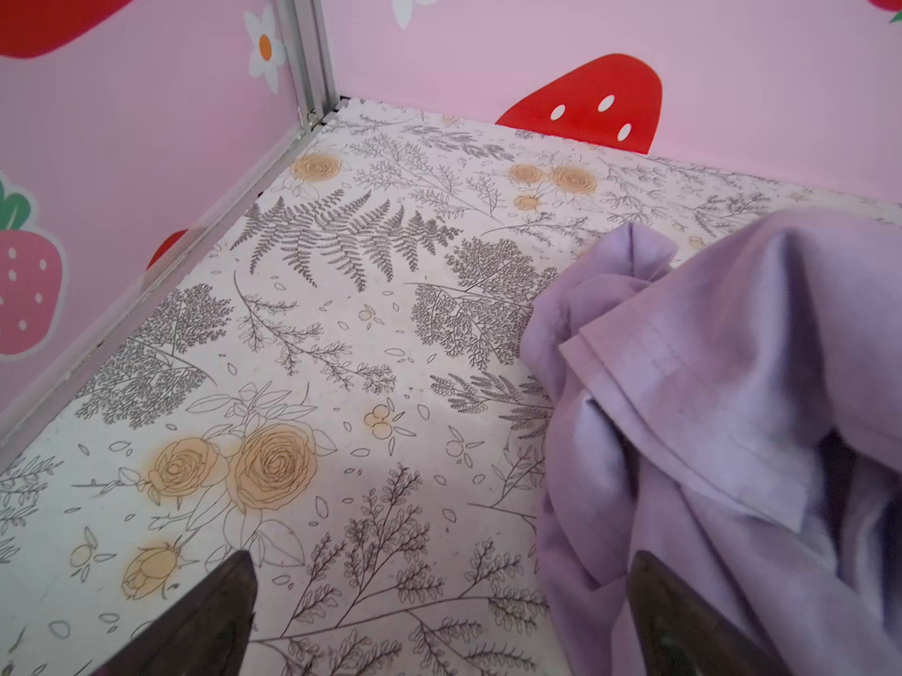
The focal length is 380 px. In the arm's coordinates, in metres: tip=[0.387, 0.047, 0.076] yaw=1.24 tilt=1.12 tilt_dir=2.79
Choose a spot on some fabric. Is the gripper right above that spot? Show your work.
Fabric: at (830, 322)
Where the gripper would land: (439, 604)
Error right in the image ≈ 0.094 m
Error up in the image ≈ 0.043 m
Image right, in the arm's axes = (cos(yaw), sin(yaw)) = (cos(1.24), sin(1.24)) = (0.325, 0.946)
Image up, in the arm's axes = (-sin(yaw), cos(yaw)) = (-0.946, 0.325)
Move = error right × image right + error up × image up = 0.094 × (0.325, 0.946) + 0.043 × (-0.946, 0.325) = (-0.010, 0.103) m
New position = tip + move = (0.387, 0.047) + (-0.010, 0.103) = (0.377, 0.150) m
Length of the move = √((-0.010)² + 0.103²) = 0.103 m
Lined up (within 0.02 m)? 0.103 ≥ 0.02, so no
